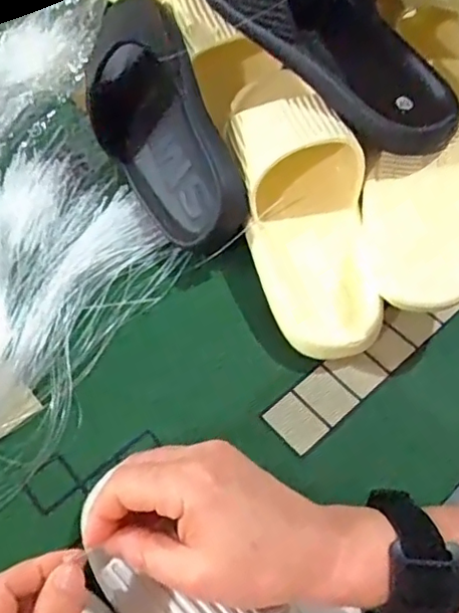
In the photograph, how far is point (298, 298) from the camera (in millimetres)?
454

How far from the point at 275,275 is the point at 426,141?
159 millimetres

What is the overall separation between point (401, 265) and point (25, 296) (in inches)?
11.30

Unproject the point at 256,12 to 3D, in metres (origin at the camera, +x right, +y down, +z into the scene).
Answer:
(0.022, -0.236, 0.478)

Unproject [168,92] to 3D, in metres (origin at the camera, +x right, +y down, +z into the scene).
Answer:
(-0.050, -0.176, 0.491)

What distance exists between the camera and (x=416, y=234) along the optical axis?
44.1 centimetres

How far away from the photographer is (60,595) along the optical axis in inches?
11.48

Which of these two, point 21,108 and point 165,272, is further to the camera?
point 21,108

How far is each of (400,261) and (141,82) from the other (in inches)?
10.13

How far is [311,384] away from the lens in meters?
0.44

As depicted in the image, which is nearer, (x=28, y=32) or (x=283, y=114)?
(x=283, y=114)

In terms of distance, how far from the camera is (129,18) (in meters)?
0.53

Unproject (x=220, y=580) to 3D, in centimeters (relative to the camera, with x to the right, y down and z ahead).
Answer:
(-0.4, 12.5, 27.8)

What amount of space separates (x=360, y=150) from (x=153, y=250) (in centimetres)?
18.5

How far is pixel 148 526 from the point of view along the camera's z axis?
306 millimetres

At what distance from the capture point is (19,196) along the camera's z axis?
53.0 cm

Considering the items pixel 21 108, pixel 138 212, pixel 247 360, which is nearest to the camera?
pixel 247 360

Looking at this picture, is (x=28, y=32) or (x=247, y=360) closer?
(x=247, y=360)

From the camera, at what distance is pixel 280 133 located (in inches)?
18.26

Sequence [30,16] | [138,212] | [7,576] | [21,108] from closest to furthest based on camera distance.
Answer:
[7,576]
[138,212]
[21,108]
[30,16]

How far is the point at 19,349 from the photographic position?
1.485ft

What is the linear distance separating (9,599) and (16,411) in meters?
0.17

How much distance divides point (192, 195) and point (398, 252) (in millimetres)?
170
